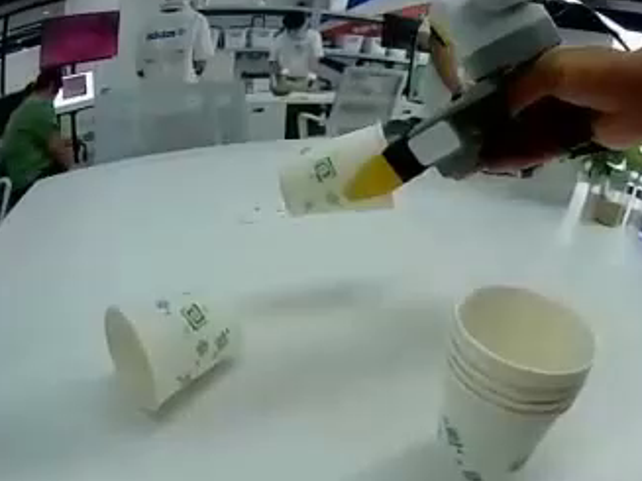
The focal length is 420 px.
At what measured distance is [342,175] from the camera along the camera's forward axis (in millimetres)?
312

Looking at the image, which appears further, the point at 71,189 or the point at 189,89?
the point at 189,89

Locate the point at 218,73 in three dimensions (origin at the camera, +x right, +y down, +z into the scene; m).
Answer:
(-0.760, -1.192, 2.733)

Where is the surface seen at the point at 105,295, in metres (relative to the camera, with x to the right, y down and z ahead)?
(-0.236, 0.046, 0.405)

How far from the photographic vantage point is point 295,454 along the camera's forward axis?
0.229 m

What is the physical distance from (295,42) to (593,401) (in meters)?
4.083

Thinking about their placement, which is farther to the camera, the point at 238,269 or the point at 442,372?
the point at 238,269

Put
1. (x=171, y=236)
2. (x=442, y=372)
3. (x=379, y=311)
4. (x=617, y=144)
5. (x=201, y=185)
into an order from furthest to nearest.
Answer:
(x=201, y=185)
(x=171, y=236)
(x=379, y=311)
(x=442, y=372)
(x=617, y=144)

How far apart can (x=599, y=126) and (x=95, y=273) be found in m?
0.515

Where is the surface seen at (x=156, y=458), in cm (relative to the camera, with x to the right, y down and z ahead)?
(-11.1, 12.7, 22.2)

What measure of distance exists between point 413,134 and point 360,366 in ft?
0.570

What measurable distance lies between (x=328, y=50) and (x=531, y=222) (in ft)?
15.122

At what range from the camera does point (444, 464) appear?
21.7 cm

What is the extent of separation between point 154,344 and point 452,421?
181mm

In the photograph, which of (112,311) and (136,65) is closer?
(112,311)

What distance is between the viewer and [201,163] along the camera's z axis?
92.2cm

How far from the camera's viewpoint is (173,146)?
3.468ft

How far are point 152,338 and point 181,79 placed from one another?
2.234m

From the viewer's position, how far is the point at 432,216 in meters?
0.630

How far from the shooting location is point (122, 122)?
0.997m

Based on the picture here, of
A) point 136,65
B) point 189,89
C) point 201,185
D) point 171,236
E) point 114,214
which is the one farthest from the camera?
point 136,65

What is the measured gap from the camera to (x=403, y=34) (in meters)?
3.832

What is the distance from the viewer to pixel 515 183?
91.3cm
